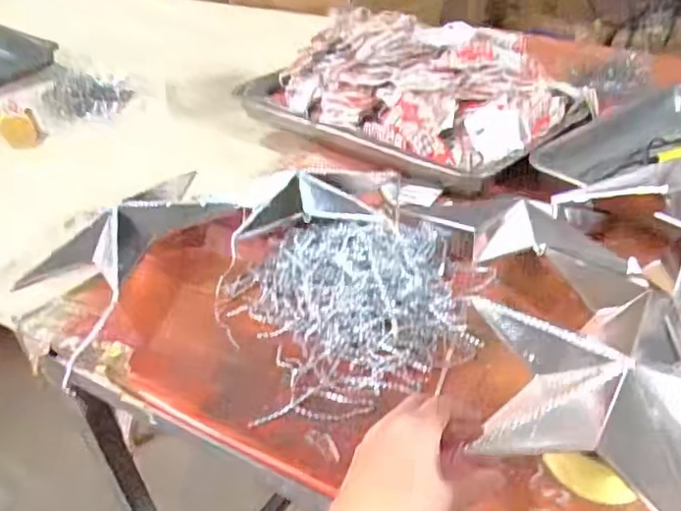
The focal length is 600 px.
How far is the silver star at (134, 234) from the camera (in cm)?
67.7
